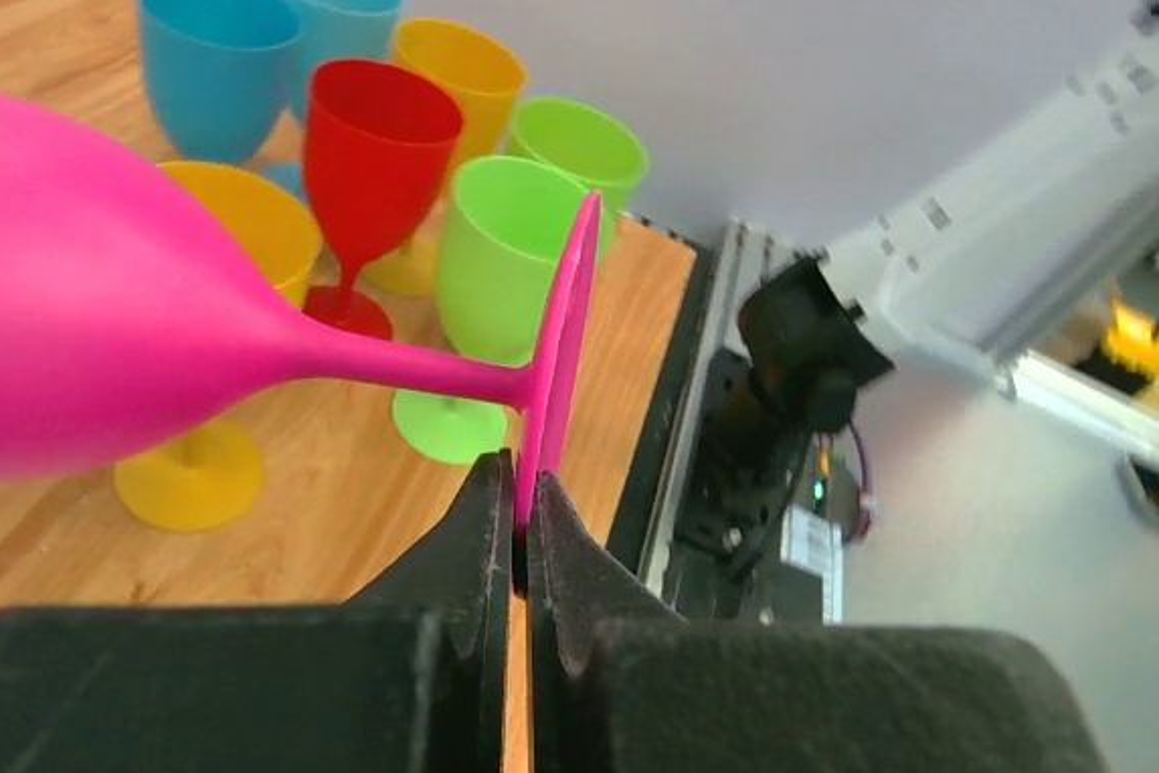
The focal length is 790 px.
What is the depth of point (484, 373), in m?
0.148
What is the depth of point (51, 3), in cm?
66.2
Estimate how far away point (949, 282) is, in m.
0.419
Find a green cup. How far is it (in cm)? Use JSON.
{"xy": [563, 134], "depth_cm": 47.9}
